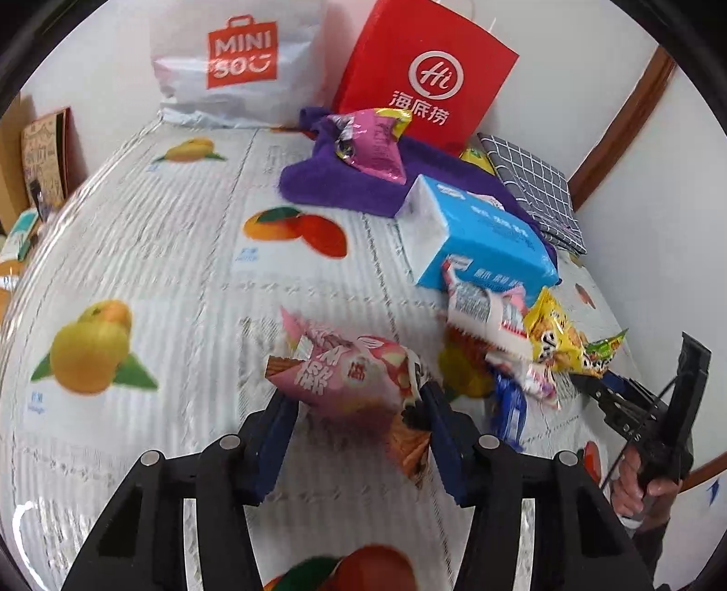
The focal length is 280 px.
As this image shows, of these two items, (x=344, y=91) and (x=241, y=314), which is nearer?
(x=241, y=314)

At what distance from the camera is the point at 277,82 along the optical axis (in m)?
0.27

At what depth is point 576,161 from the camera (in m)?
0.57

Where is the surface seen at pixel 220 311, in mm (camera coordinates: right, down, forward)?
(-82, 8, 148)

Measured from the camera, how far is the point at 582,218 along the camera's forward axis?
0.63 metres

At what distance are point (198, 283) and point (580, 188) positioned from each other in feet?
2.99

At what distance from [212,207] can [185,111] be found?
0.739 feet

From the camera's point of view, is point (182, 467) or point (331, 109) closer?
point (182, 467)

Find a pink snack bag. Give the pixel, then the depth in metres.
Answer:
(368, 143), 0.290 metres

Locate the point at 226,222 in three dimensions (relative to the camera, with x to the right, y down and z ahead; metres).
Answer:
(-0.103, -0.057, 0.193)

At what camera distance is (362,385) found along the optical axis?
9.6cm

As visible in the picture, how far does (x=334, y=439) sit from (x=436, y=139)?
1.496 feet

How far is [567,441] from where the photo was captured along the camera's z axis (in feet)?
0.58

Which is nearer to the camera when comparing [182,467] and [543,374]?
[182,467]

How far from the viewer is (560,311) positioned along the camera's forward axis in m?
0.18

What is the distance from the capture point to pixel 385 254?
0.23 meters

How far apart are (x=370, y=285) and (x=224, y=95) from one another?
0.31m

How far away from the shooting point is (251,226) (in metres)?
0.20
